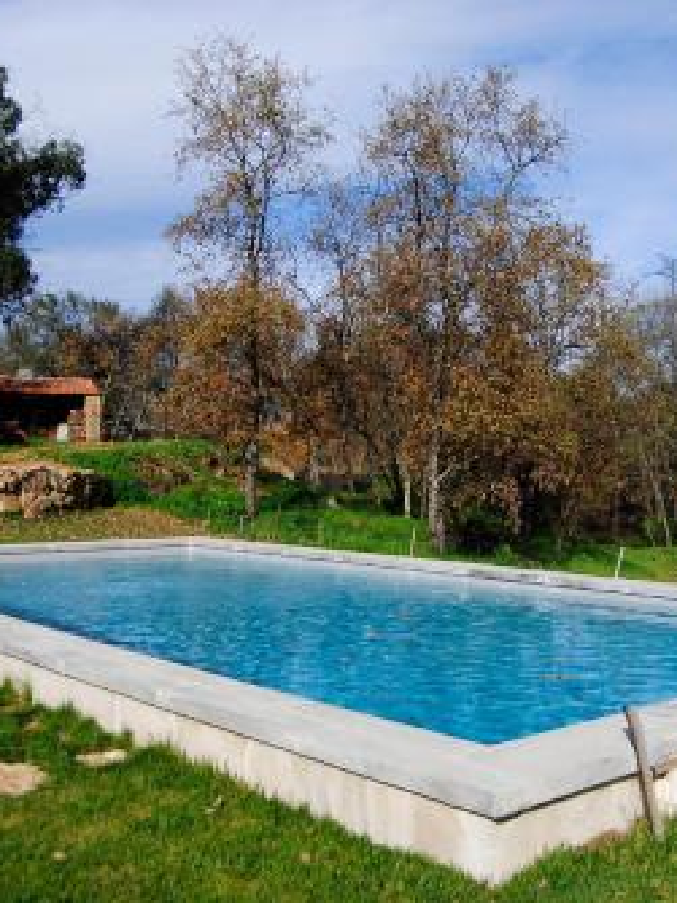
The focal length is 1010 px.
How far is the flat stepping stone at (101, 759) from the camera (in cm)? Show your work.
Edges: (76, 761), (128, 753)
Actual span ≈ 28.5 cm
Apparent span = √((128 - 76)² + (761 - 753)²) = 53 px
Distance from the camera = focal length · actual span / apparent span = 1010 · 28.5 / 53 = 543.1 cm
